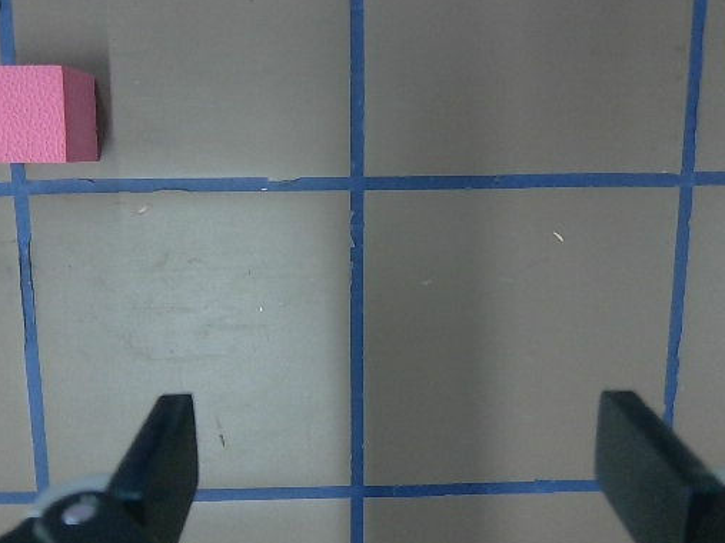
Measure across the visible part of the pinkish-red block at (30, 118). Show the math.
Actual span ≈ 5.8 cm
Opposite edges: (30, 66), (30, 162)
Span in the image = 162 − 66 = 96 px
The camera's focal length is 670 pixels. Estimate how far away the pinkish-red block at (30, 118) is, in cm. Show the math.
Distance = focal length × actual span ÷ span in the image = 670 × 5.8 ÷ 96 = 40.5 cm
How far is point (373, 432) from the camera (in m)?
0.511
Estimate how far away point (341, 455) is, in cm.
51.3
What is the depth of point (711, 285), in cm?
49.8
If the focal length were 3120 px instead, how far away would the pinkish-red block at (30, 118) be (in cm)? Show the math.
Distance = focal length × actual span ÷ span in the image = 3120 × 5.8 ÷ 96 = 188.5 cm
